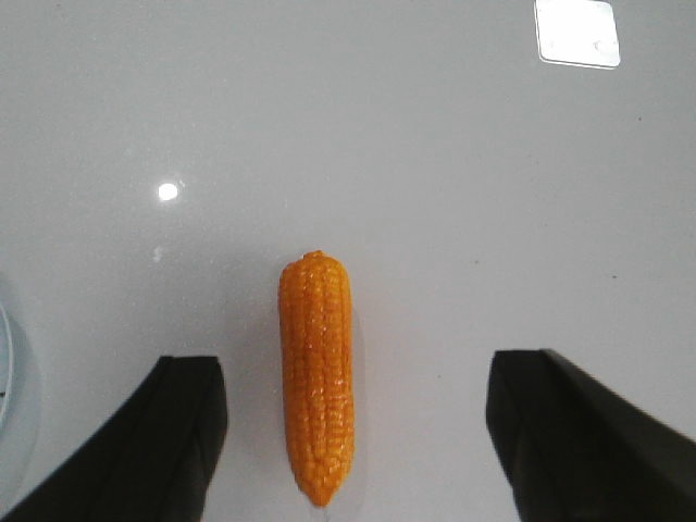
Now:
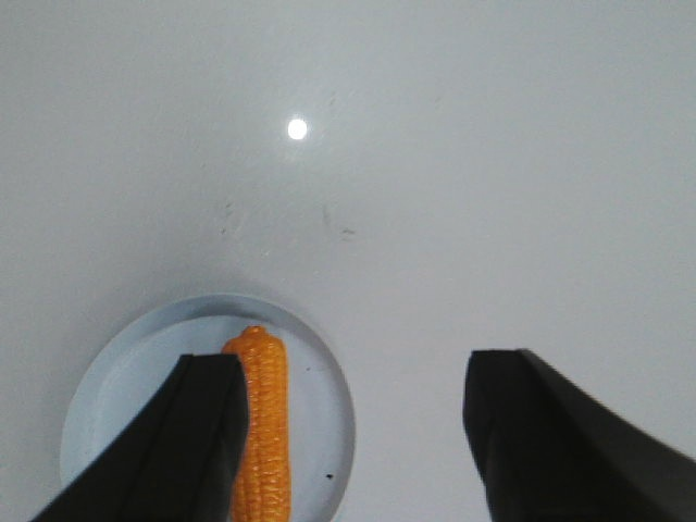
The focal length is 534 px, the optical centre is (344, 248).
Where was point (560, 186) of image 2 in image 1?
[205, 43]
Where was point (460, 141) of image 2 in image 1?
[88, 31]
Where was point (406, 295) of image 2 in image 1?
[53, 187]
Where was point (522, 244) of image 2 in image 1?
[176, 104]
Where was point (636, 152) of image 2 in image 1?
out of view
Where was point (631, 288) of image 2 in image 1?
[300, 111]
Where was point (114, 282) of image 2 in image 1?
out of view
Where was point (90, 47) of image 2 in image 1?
out of view
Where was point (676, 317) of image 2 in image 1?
[353, 122]
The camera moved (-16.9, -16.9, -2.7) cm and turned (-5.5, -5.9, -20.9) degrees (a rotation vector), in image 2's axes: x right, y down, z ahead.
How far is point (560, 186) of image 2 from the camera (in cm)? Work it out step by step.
Match in image 1: (205, 43)
Lens distortion: small
Corrected for the turn = (205, 43) rotated by (5.5, 5.9, 20.9) degrees = (350, -42)
Shift in y = -42 − 186 = -228 px
Pixels from centre = -42 − 248 = -290 px
Depth = (focal length × move down − pixels from centre × move ahead) / shift = (534 × (-16.9) − (-290) × (-2.7)) / (-228) = (-9024.6 − 783) / (-228) = -9807.6 / (-228) = 43.0 cm
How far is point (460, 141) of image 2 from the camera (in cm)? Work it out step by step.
Match in image 1: (88, 31)
Lens distortion: small
Corrected for the turn = (88, 31) rotated by (5.5, 5.9, 20.9) degrees = (244, -91)
Shift in y = -91 − 141 = -232 px
Pixels from centre = -91 − 248 = -339 px
Depth = (focal length × move down − pixels from centre × move ahead) / shift = (534 × (-16.9) − (-339) × (-2.7)) / (-232) = (-9024.6 − 915.3) / (-232) = -9939.9 / (-232) = 42.8 cm
